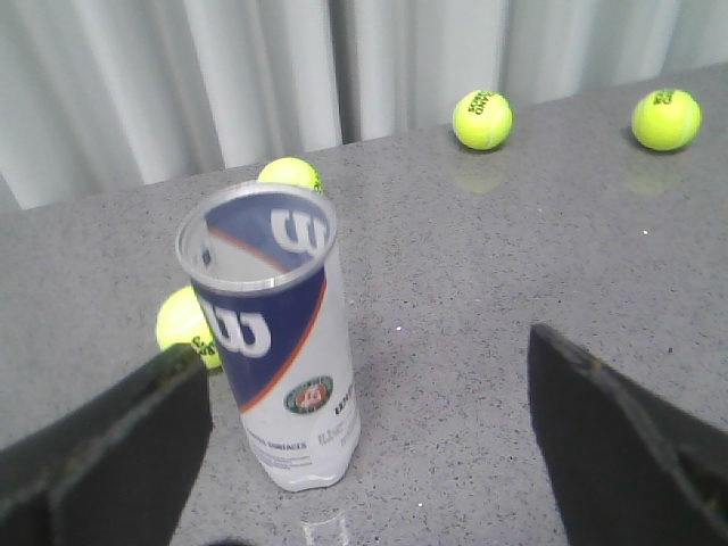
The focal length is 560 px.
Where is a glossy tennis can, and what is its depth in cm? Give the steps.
Position in the image: (256, 245)
Edges: (216, 343), (346, 327)
Span in the image = sqrt((346 - 216)^2 + (343 - 327)^2) = 131 px
Physical span ≈ 6.5 cm
Depth = focal length * physical span / span in the image = 560 * 6.5 / 131 = 27.8 cm
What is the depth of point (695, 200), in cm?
57.7
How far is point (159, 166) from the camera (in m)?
0.652
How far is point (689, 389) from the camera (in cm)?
41.5
